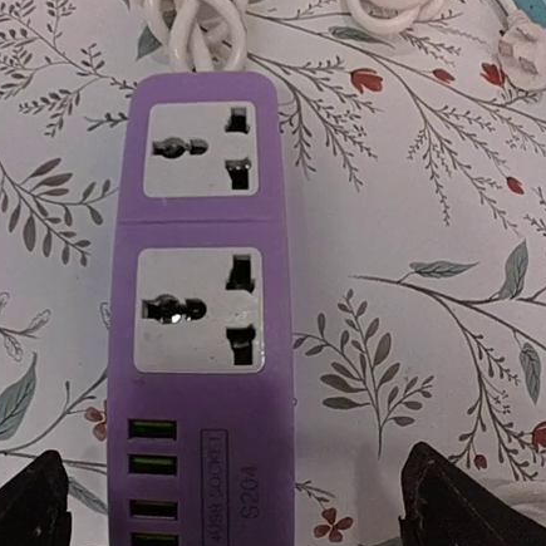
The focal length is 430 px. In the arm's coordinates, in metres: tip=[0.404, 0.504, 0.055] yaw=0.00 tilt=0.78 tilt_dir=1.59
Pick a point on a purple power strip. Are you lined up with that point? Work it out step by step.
Purple power strip: at (229, 448)
Spot straight below the gripper: (234, 472)
Offset right in the image ≈ -0.001 m
Offset up in the image ≈ 0.006 m
Image right, in the arm's axes = (cos(yaw), sin(yaw)) = (cos(0.00), sin(0.00)) = (1.000, 0.000)
Image up, in the arm's axes = (-sin(yaw), cos(yaw)) = (0.000, 1.000)
Move = offset right * image right + offset up * image up = -0.001 * (1.000, 0.000) + 0.006 * (0.000, 1.000) = (-0.001, 0.006) m
Goal = tip + move = (0.404, 0.504) + (-0.001, 0.006) = (0.403, 0.510) m
Distance to move = sqrt((-0.001)^2 + 0.006^2) = 0.006 m
Lined up (within 0.02 m)? 0.006 < 0.02, so yes
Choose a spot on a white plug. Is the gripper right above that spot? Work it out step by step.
White plug: at (532, 62)
Spot straight below the gripper: (234, 472)
Offset right in the image ≈ 0.146 m
Offset up in the image ≈ 0.153 m
Image right, in the arm's axes = (cos(yaw), sin(yaw)) = (cos(0.00), sin(0.00)) = (1.000, 0.000)
Image up, in the arm's axes = (-sin(yaw), cos(yaw)) = (0.000, 1.000)
Move = offset right * image right + offset up * image up = 0.146 * (1.000, 0.000) + 0.153 * (0.000, 1.000) = (0.146, 0.153) m
Goal = tip + move = (0.404, 0.504) + (0.146, 0.153) = (0.550, 0.657) m
Distance to move = sqrt(0.146^2 + 0.153^2) = 0.211 m
Lined up (within 0.02 m)? 0.211 >= 0.02, so no
